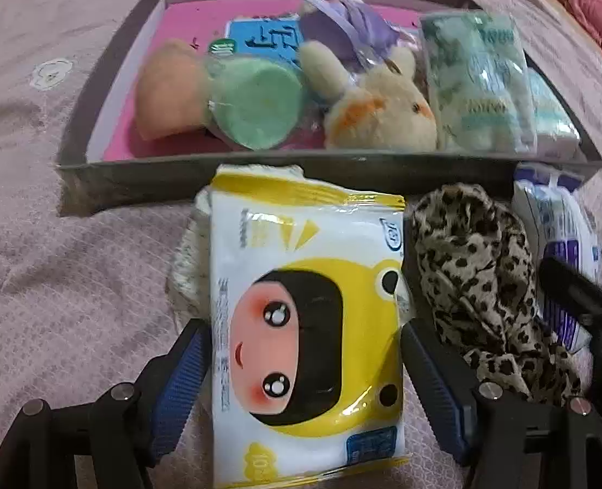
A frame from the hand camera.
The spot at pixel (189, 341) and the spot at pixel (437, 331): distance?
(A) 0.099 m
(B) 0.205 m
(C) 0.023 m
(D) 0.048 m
A
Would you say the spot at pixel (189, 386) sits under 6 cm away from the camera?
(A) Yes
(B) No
B
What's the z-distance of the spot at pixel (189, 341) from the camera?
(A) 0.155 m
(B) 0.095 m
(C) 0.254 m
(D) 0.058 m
B
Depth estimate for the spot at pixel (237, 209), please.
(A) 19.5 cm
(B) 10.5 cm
B
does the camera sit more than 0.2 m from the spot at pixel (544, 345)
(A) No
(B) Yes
A
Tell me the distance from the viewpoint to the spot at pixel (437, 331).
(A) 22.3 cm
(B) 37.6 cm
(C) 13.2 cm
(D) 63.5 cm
C
